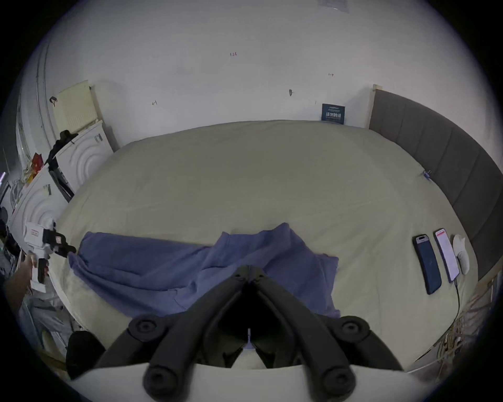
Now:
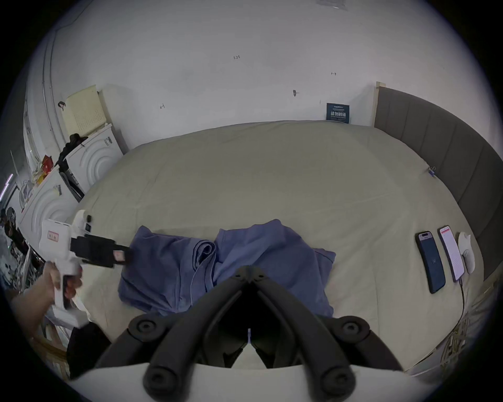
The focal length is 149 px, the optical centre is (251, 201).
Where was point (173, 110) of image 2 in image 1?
[166, 107]
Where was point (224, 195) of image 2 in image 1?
[220, 198]
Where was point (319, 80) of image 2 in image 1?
[315, 80]
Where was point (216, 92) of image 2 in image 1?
[210, 90]
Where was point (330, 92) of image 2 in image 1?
[326, 93]
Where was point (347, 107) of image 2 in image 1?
[343, 108]
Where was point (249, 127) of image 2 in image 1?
[244, 126]
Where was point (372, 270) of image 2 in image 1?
[374, 274]
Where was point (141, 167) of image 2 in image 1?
[131, 166]
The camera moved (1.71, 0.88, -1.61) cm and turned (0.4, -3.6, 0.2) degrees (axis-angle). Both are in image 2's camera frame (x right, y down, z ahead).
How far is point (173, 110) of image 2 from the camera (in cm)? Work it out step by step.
Same point in image 1: (166, 107)
Lens distortion: too large to triangulate
Depth by eye ≈ 89.9 cm
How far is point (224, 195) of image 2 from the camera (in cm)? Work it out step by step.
Same point in image 1: (220, 198)
Lens distortion: small
With the camera's turn undone = (220, 198) rotated by (-0.4, 3.6, -0.2) degrees = (230, 199)
Parallax in x = 230 − 224 = 6 px, too small to triangulate
Depth by eye ≈ 37.0 cm
